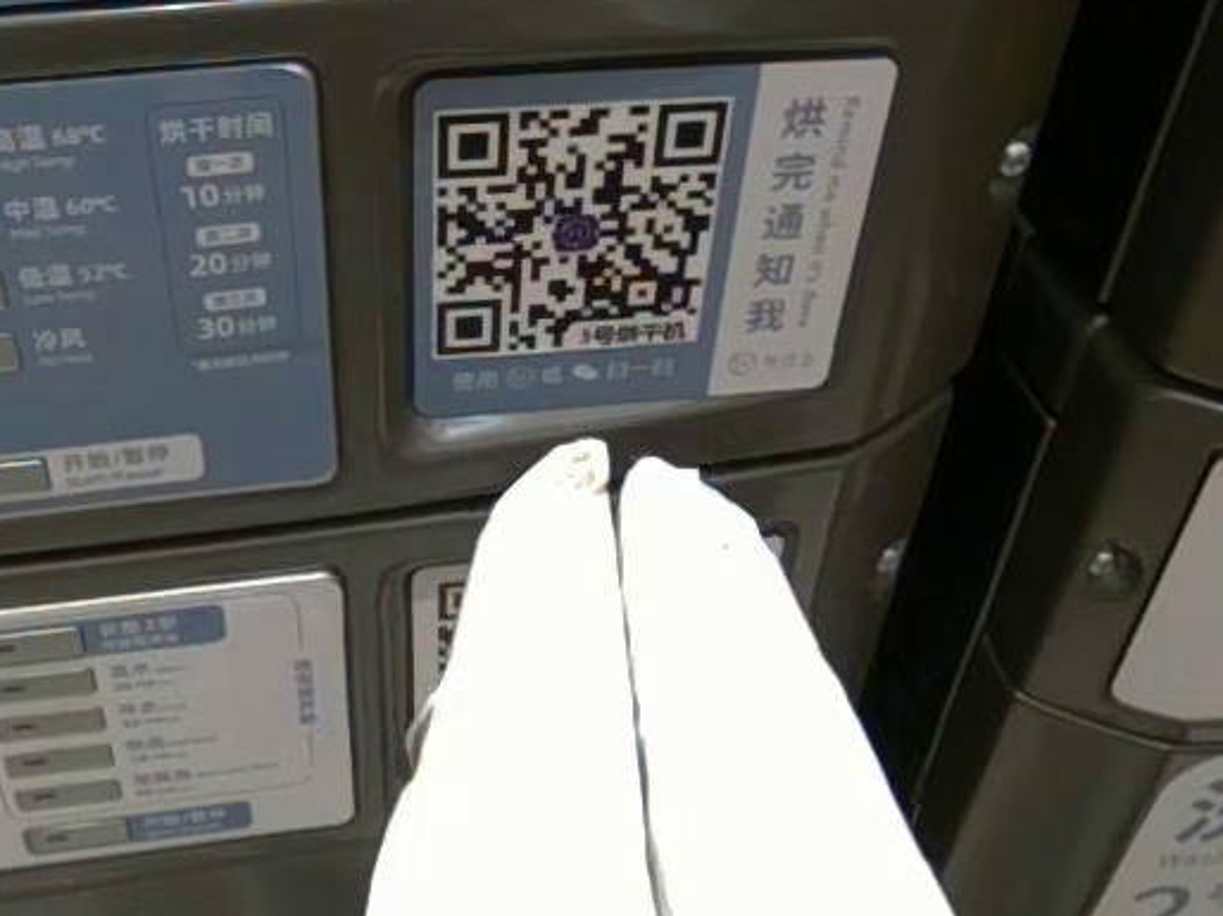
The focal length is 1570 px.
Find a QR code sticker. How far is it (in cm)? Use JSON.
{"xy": [579, 186], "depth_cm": 33.0}
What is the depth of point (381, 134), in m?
0.308
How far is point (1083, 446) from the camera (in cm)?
46.2
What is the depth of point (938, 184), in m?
0.354
